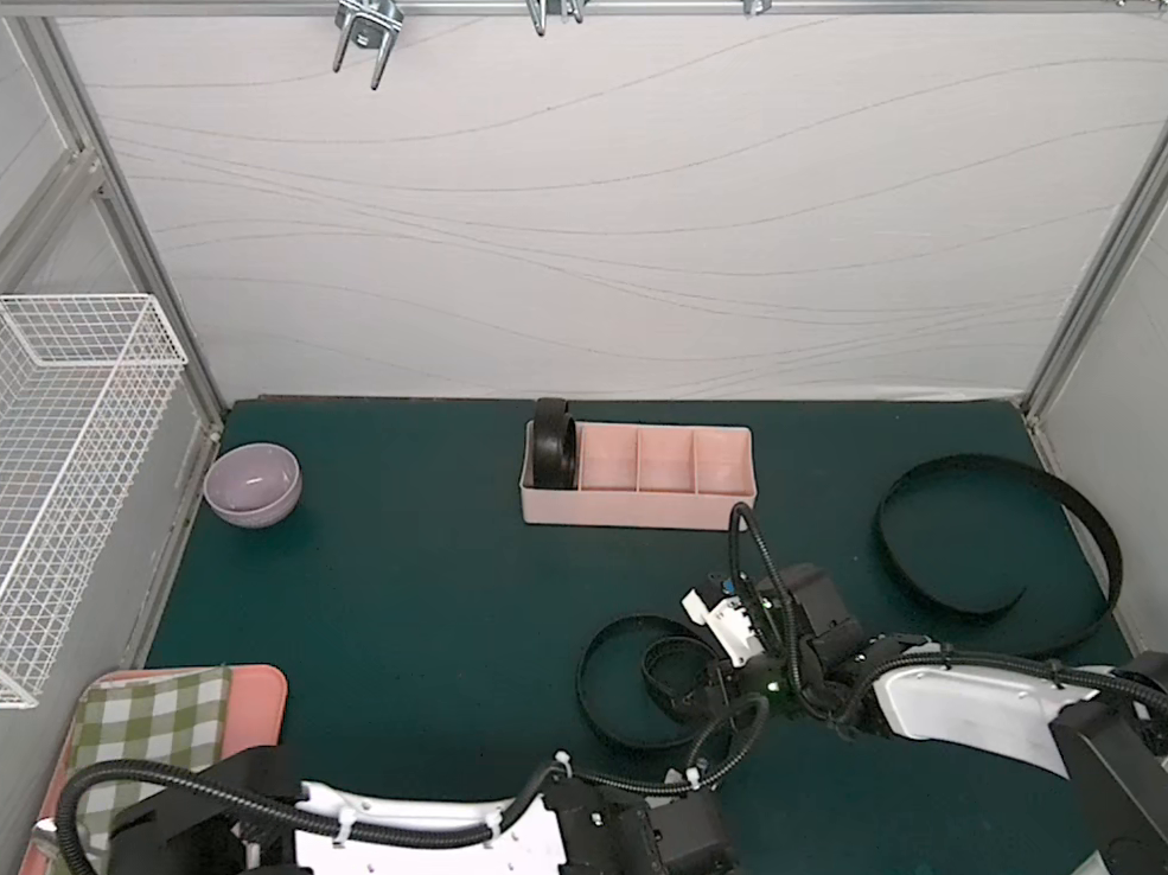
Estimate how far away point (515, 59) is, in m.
0.91
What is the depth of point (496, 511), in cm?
109.3
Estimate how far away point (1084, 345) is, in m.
1.16
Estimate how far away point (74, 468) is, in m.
0.65
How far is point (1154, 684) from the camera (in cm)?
50.3
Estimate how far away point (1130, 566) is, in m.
1.04
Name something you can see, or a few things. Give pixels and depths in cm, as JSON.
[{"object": "long black belt", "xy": [554, 444], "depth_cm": 102.9}, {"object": "black belt right side", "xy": [1103, 535], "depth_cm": 107.8}, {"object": "purple bowl", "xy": [251, 485], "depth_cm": 109.9}]
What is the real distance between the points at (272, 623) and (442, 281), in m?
0.47
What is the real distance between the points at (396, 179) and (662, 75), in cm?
32.3
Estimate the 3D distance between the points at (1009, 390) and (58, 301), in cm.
119.9
